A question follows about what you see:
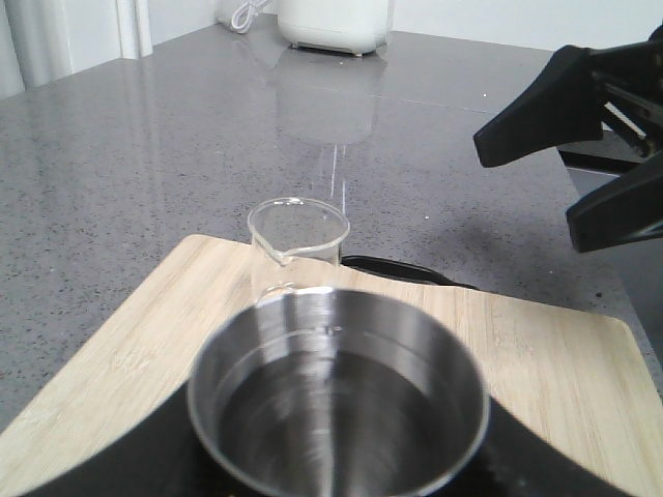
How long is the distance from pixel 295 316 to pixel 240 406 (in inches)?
0.77

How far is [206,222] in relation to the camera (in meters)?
0.390

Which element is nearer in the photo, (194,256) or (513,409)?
(513,409)

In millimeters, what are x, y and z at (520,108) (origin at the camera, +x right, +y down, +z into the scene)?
(99, -63, 271)

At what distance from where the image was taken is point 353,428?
106 mm

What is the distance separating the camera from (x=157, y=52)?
820 millimetres

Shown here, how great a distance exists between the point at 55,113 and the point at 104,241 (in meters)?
0.274

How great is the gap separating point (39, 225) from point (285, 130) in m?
0.282

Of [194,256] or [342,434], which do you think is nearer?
[342,434]

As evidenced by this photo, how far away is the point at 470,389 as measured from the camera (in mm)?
84

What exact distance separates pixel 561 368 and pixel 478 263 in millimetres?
121

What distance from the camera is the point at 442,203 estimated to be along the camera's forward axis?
1.490 ft

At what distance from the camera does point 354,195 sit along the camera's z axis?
17.81 inches

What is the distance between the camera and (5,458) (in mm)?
195

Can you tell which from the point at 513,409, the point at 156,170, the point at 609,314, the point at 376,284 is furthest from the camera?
the point at 156,170

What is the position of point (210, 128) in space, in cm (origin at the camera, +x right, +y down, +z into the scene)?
(-13.3, -10.8, 56.0)

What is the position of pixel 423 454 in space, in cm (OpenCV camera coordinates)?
(1.7, 4.2, 9.6)

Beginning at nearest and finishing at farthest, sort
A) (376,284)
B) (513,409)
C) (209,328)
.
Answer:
(513,409), (209,328), (376,284)

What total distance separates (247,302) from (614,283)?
26.4 cm

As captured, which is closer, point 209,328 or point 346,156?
point 209,328

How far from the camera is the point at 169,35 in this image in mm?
902

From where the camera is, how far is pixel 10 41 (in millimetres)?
572

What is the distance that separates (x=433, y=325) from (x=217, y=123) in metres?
0.520
